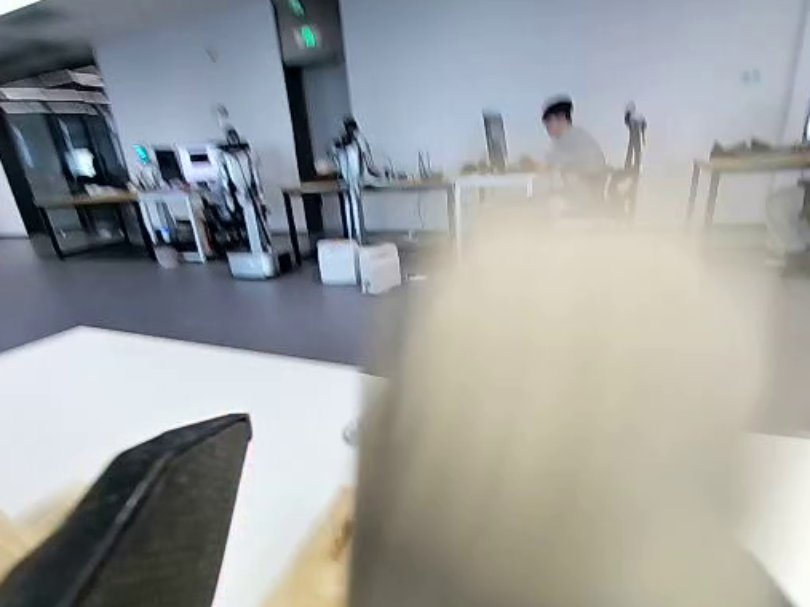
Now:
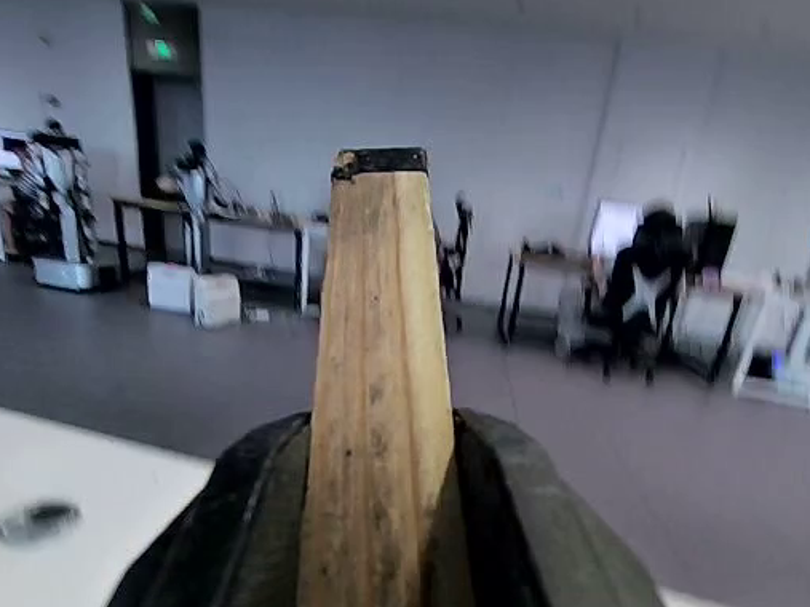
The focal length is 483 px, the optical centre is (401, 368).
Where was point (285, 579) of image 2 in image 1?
on the gripper
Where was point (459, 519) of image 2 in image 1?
on the gripper
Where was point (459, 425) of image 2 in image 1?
on the gripper
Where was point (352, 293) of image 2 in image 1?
moved
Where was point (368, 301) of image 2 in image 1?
out of view
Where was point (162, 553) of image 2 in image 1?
on the gripper
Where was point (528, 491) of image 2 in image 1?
on the gripper
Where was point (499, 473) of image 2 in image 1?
on the gripper
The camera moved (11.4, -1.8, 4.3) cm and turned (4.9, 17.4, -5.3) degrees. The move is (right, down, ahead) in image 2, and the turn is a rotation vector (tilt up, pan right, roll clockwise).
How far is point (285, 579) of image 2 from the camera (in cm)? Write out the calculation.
Match in image 1: it moves with the camera, so can't triangulate
Depth by eye ≈ 6.8 cm
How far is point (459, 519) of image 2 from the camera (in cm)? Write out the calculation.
Match in image 1: it moves with the camera, so can't triangulate
Depth by eye ≈ 7.6 cm
